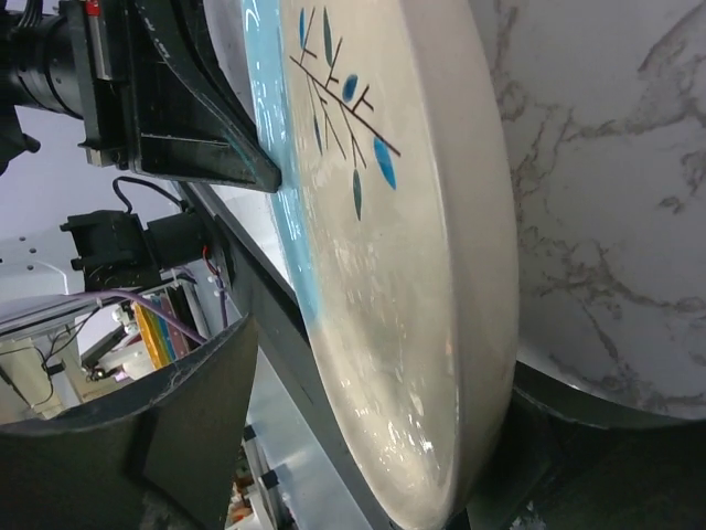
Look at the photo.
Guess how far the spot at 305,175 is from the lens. about 19.0 centimeters
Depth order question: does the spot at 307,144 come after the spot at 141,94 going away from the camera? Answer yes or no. no
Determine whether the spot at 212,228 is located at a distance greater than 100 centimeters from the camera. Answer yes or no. no
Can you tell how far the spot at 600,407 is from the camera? about 7.1 centimeters
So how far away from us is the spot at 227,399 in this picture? about 11.1 centimeters
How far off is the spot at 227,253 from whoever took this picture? about 46.8 centimeters
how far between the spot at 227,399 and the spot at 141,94 about 19.1 centimeters
